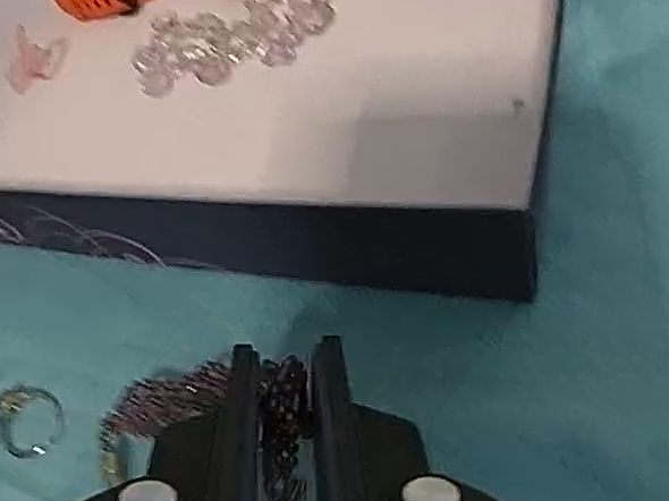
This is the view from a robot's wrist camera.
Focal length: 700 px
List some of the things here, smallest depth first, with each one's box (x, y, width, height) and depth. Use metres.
1. silver ring: [98, 432, 32, 57]; 0.148 m
2. pink hair clip: [7, 27, 61, 67]; 0.281 m

